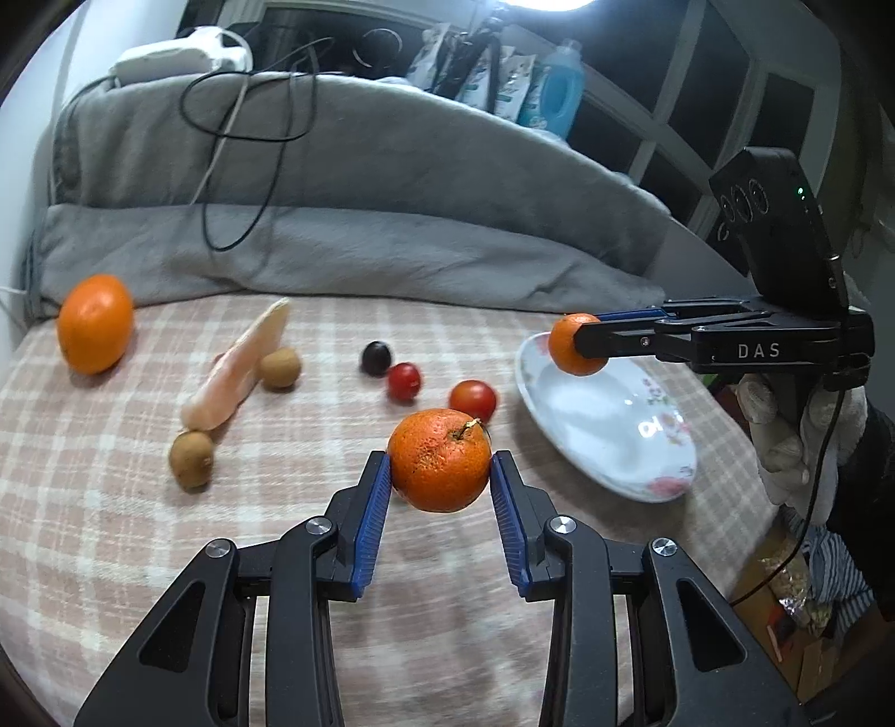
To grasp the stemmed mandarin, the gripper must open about 3.5 cm.
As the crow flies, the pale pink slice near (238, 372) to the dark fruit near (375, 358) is 9.2 cm.
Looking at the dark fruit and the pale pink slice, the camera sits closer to the pale pink slice.
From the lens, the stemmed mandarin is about 11.3 cm away.
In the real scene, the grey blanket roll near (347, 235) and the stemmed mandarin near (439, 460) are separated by 23.5 cm, point to point.
